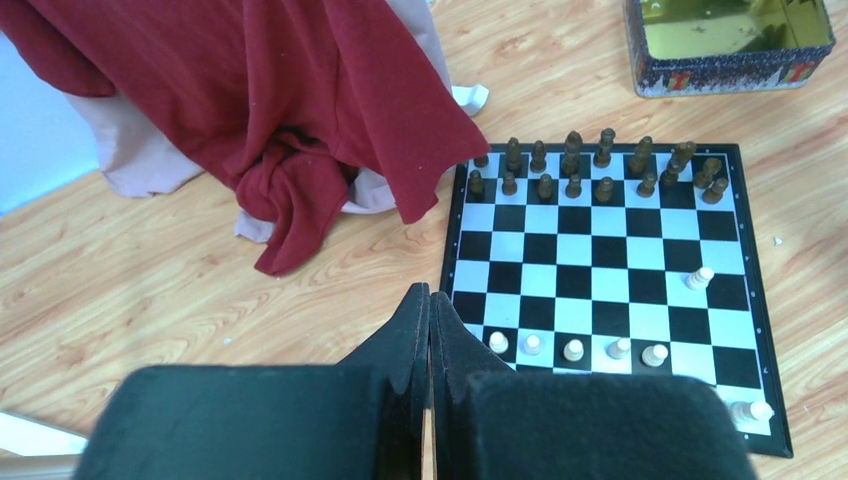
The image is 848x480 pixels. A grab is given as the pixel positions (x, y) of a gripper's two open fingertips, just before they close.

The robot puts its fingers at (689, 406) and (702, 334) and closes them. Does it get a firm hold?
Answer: No

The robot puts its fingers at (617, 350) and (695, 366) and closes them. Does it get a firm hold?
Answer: No

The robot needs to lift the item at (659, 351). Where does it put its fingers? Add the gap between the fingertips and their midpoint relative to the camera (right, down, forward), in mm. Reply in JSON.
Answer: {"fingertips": [[650, 378], [656, 337]], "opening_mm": 35, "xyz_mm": [183, 93, 353]}

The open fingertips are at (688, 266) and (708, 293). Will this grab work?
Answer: Yes

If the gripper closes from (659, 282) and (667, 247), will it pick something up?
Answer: No

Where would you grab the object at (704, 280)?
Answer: [[695, 297], [700, 265]]

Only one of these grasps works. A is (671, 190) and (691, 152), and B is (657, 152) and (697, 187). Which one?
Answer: A

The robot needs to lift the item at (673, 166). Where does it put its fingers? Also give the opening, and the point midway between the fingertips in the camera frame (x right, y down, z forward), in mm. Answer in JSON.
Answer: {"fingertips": [[659, 163], [691, 171]], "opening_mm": 30, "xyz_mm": [236, -74, 415]}

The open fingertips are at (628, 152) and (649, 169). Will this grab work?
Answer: Yes

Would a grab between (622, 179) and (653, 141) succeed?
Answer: Yes

